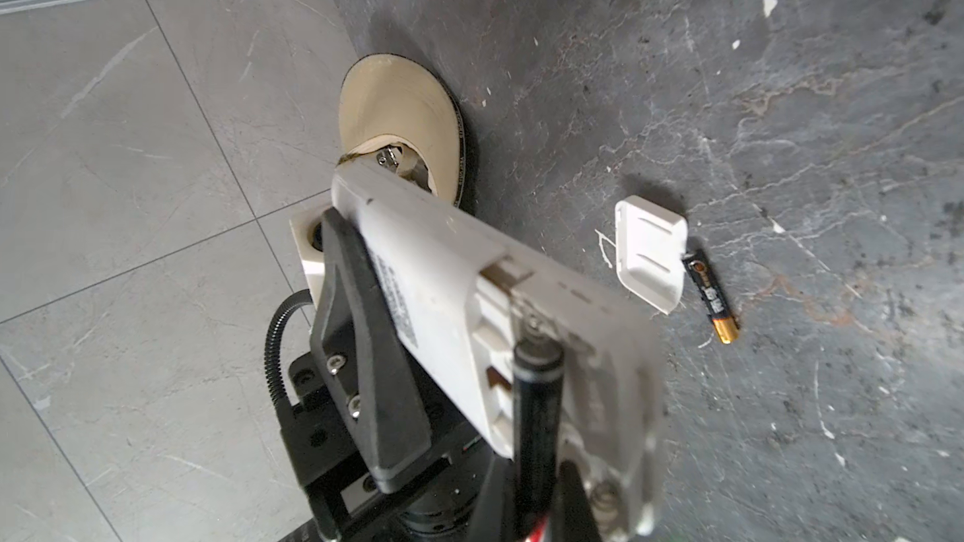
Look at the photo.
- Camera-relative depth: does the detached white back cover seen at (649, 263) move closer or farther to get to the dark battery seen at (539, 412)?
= closer
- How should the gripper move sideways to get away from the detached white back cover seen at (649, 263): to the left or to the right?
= left
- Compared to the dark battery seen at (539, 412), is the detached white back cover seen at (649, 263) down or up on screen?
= up
